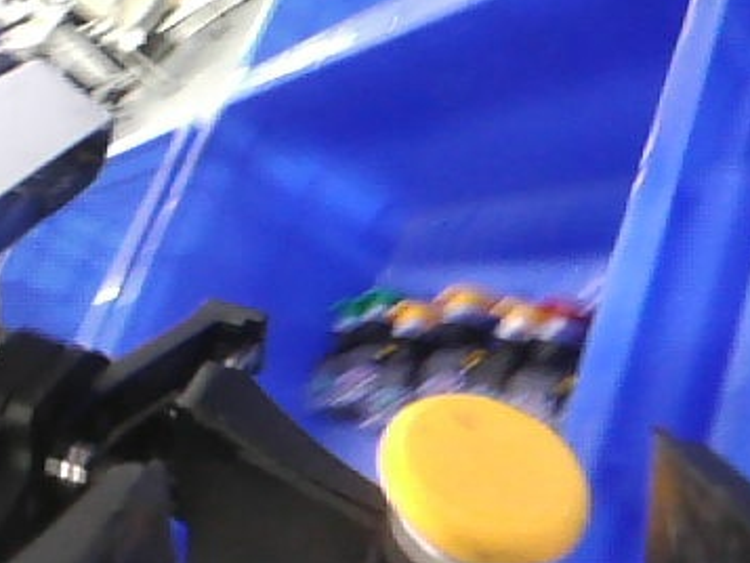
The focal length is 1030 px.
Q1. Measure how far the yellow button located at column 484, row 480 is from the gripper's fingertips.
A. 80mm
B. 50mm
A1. B.

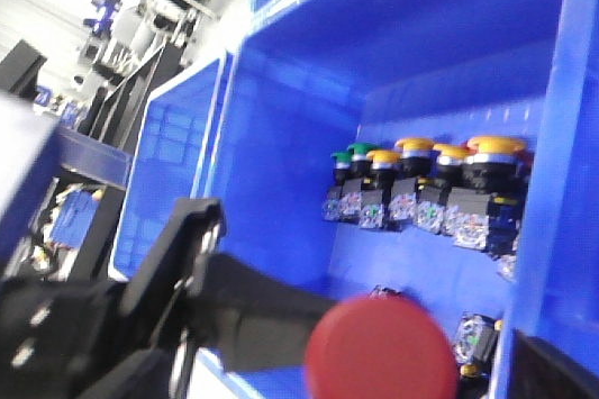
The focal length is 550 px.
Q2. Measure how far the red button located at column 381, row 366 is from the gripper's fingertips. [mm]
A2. 11mm

